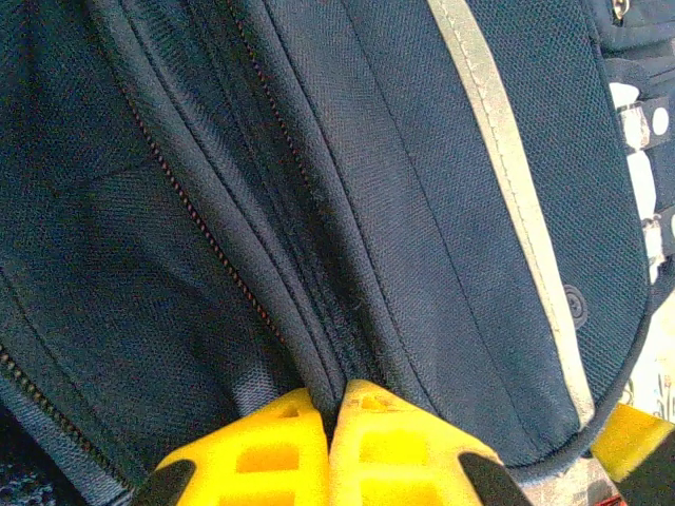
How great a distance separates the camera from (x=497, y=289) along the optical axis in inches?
5.09

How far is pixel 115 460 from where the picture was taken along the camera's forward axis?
8.5 centimetres

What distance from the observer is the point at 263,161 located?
0.280 feet

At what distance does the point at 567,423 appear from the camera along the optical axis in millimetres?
138

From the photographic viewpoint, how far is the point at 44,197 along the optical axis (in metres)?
0.085

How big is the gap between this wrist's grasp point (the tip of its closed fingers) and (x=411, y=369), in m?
0.020

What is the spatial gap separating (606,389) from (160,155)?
0.166m

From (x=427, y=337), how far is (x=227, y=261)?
53 mm

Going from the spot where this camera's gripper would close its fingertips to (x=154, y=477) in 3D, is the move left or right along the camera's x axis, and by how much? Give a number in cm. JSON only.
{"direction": "left", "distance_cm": 2.7}

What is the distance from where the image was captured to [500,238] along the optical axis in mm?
131

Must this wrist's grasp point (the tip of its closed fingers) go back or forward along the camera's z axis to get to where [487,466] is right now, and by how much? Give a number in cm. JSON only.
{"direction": "back", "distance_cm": 3.4}

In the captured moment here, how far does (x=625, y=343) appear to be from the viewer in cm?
15.5

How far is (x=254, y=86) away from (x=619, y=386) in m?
0.160

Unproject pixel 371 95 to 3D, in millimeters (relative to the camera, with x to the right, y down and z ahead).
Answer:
(10, -39, 101)

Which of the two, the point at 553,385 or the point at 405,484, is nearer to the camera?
the point at 405,484

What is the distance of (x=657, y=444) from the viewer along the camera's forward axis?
6.93 inches

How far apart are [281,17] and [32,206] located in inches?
2.49

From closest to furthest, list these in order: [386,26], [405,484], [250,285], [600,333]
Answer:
[405,484] < [250,285] < [386,26] < [600,333]

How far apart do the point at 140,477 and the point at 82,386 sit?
2.3cm

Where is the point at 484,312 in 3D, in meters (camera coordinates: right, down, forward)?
(0.046, 0.018, 0.126)

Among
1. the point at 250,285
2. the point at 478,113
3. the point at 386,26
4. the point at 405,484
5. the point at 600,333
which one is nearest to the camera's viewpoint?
the point at 405,484

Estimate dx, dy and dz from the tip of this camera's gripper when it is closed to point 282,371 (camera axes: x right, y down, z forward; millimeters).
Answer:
(-13, -7, 2)

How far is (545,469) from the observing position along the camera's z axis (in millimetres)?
125

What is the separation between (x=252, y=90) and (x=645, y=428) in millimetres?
214

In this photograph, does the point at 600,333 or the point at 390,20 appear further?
the point at 600,333

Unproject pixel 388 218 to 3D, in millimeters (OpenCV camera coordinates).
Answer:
(13, -8, 98)

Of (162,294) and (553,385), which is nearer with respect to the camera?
(162,294)
